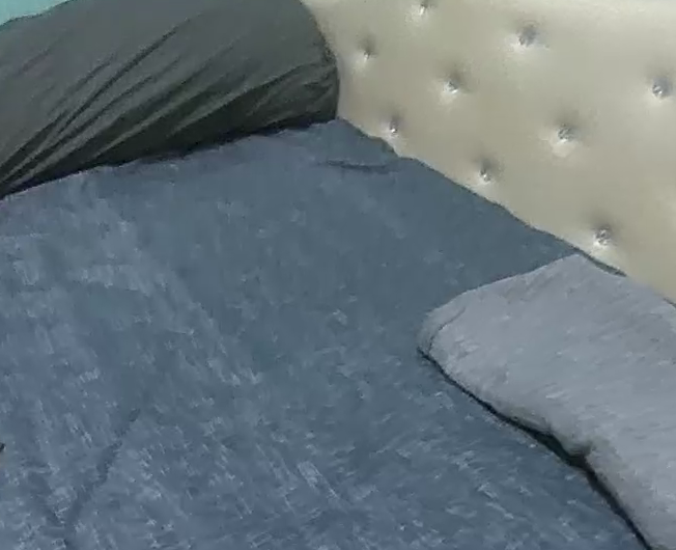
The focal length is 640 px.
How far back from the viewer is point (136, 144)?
89.4 centimetres

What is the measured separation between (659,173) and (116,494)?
62.4 centimetres

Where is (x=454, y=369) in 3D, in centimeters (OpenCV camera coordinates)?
(10.1, 8.2, 54.4)

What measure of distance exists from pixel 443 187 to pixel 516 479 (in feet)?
1.71

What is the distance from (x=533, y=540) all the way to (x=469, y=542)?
0.150 ft

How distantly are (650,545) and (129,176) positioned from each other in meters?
0.79

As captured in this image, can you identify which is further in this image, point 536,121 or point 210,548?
point 536,121

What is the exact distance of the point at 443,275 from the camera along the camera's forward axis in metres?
0.70

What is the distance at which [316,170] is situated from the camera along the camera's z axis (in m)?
0.92

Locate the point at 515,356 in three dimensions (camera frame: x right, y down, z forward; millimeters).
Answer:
(153, 69, 535)

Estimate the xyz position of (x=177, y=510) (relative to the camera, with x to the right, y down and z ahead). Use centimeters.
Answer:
(-11.8, 15.3, 41.9)

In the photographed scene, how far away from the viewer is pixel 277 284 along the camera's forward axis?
0.68m

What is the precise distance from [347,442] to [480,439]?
105mm

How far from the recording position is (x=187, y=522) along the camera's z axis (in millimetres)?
410

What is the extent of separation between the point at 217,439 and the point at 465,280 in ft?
1.11

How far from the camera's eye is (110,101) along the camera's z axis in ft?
2.78

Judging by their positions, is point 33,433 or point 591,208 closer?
point 33,433

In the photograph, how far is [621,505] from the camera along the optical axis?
39.9 centimetres

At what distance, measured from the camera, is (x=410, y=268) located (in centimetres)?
71.8

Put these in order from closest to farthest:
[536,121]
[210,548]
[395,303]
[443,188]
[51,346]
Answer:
[210,548] → [51,346] → [395,303] → [536,121] → [443,188]

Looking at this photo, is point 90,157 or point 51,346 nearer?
point 51,346

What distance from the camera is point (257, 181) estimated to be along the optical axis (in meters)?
0.89

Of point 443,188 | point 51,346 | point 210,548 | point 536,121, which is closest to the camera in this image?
point 210,548
